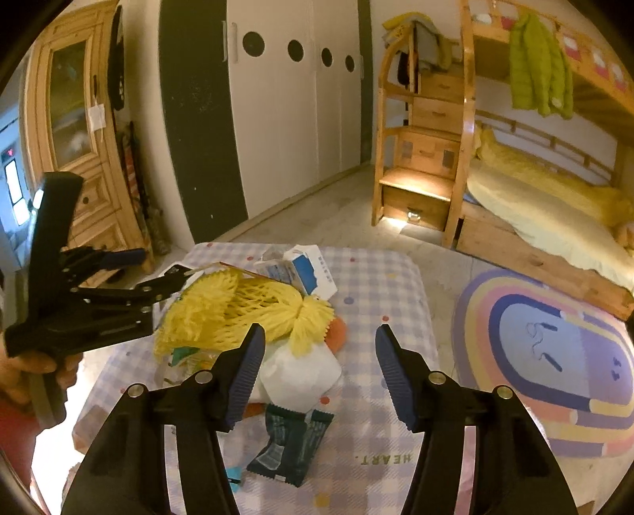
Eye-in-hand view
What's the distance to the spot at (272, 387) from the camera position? ~18.8 centimeters.
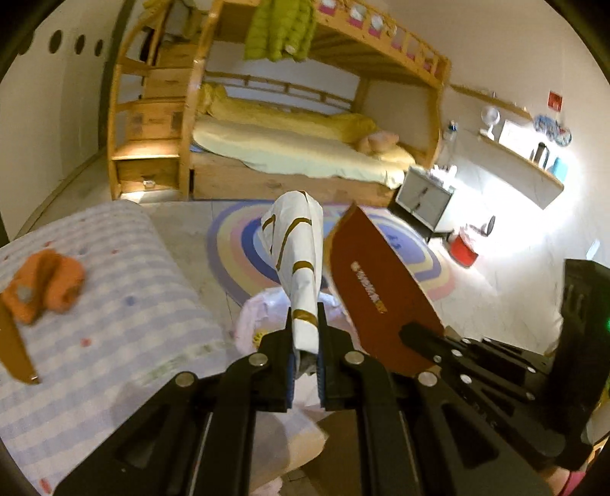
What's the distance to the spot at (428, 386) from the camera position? ~6.1 centimeters.
